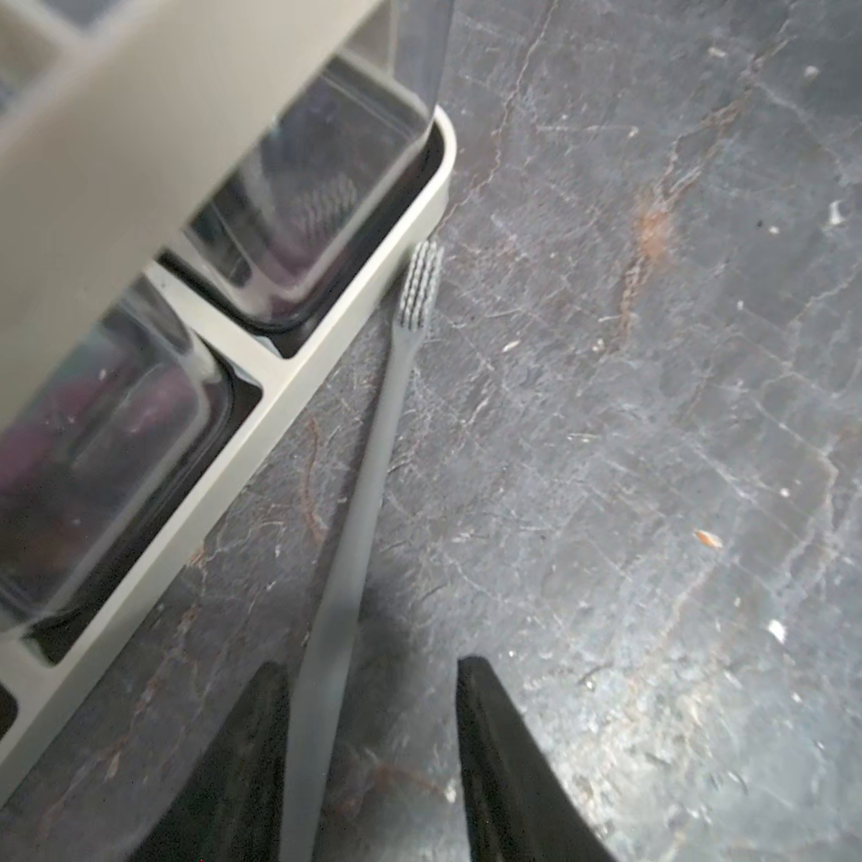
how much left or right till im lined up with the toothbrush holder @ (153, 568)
Left by 0.047m.

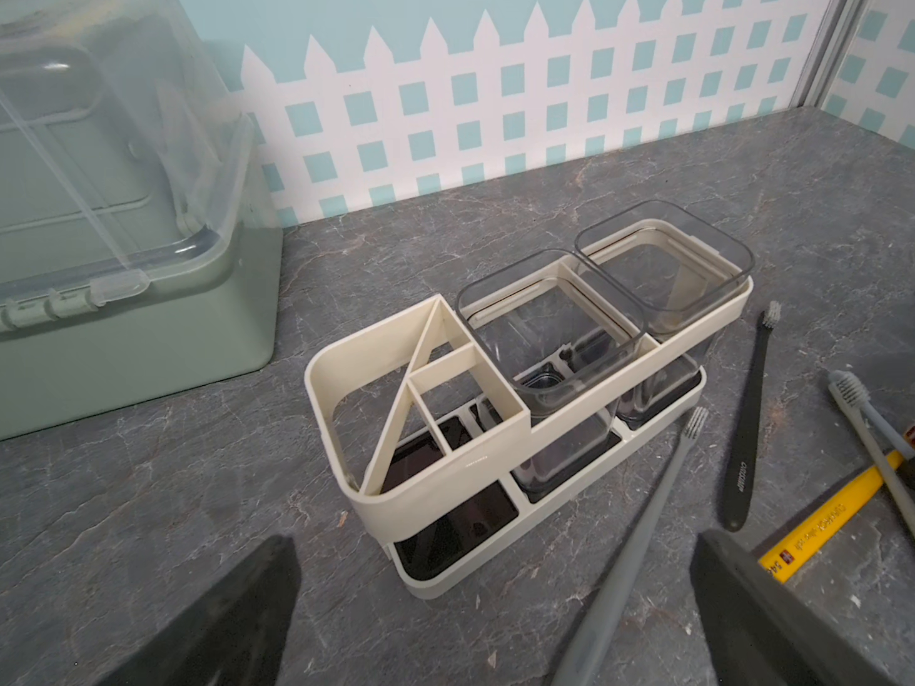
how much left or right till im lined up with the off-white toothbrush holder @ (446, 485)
Left by 0.017m.

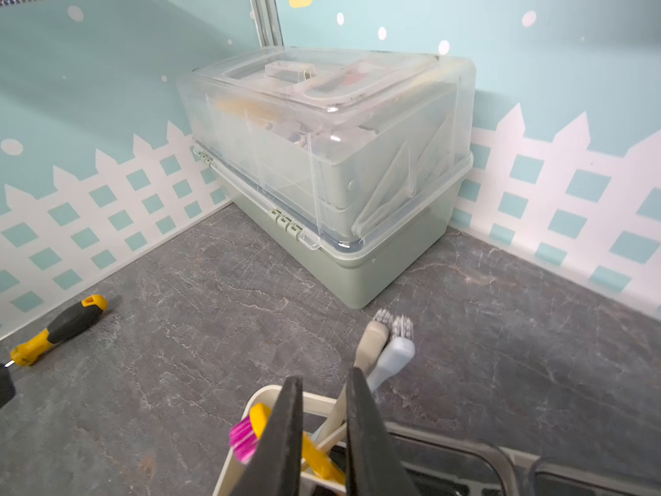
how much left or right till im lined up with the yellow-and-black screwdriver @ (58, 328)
Left by 0.339m.

